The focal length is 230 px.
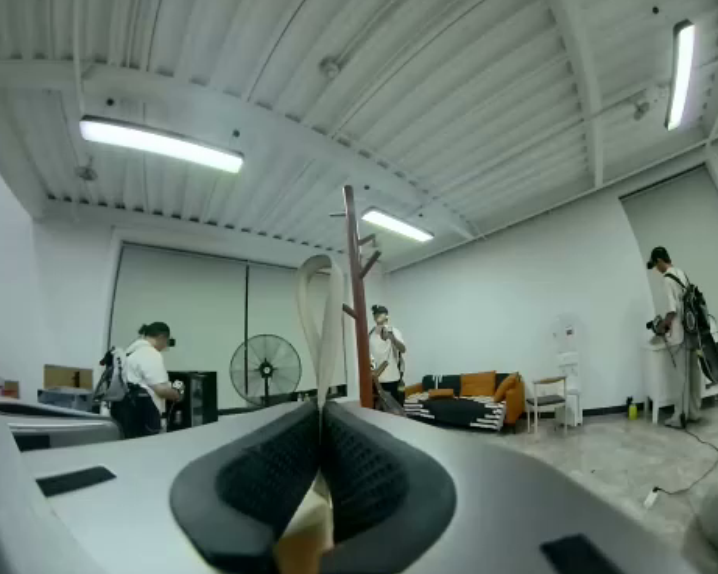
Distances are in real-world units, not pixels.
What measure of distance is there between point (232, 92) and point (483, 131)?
2.765 metres

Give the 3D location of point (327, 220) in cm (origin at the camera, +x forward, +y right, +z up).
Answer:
(410.5, -53.8, 120.3)

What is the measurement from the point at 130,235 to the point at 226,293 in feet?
6.606

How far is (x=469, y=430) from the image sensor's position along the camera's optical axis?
11.200 feet

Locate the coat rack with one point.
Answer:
[360, 310]

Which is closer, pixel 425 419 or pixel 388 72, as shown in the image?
pixel 388 72

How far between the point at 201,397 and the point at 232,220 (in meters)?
2.888

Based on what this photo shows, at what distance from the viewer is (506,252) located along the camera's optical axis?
4.211 metres

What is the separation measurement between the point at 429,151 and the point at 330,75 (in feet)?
5.203

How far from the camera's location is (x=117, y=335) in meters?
2.567

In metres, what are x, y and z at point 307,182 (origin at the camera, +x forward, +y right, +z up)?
(3.035, -0.678, 1.448)

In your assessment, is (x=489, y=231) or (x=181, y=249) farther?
(x=489, y=231)

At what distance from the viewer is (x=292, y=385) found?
125.98 inches

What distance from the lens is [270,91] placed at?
166.2 centimetres

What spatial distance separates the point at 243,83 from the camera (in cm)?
150.6

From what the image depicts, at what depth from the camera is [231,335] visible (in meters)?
3.862

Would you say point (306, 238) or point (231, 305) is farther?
point (306, 238)

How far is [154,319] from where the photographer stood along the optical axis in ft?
9.966
